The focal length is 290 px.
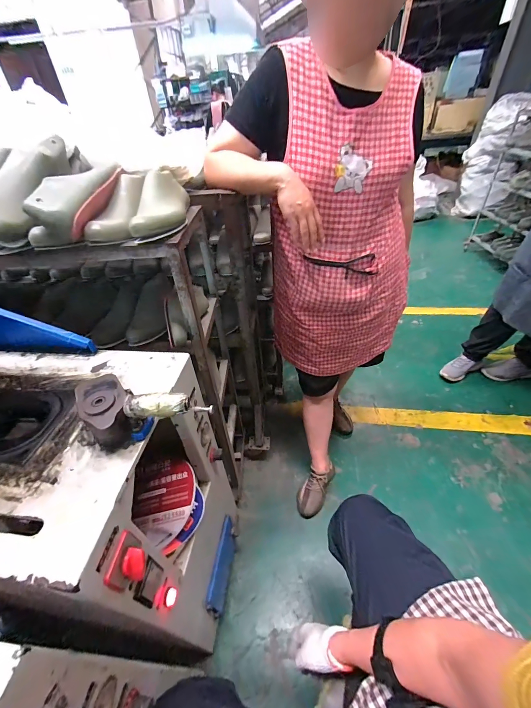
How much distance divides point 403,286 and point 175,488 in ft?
3.010

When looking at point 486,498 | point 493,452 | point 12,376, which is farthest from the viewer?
point 493,452

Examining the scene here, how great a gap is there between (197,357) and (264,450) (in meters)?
0.746

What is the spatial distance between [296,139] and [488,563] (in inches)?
57.77

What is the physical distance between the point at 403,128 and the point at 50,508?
1023mm

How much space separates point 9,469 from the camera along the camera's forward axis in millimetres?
414

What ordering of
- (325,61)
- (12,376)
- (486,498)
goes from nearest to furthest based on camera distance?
(12,376) < (325,61) < (486,498)

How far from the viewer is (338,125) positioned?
66.7cm

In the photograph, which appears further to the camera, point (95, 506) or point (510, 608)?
point (510, 608)

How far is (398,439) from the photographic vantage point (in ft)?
4.598

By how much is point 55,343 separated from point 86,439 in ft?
0.908

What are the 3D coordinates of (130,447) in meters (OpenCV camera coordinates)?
(-0.207, 0.143, 0.433)

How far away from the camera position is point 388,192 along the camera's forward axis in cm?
74.6

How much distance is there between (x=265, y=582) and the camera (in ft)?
3.300

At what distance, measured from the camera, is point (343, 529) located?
25.49 inches

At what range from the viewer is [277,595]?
975mm

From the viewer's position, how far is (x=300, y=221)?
0.681 m

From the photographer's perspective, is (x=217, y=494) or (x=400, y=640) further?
(x=217, y=494)

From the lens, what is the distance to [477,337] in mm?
1654

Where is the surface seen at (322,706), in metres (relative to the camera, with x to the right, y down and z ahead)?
(0.098, 0.614, 0.494)

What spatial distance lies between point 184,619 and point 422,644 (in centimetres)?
50.2

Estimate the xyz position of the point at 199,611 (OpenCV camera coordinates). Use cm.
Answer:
(-17.2, 66.2, 72.7)

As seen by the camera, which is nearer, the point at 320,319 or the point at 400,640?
the point at 400,640
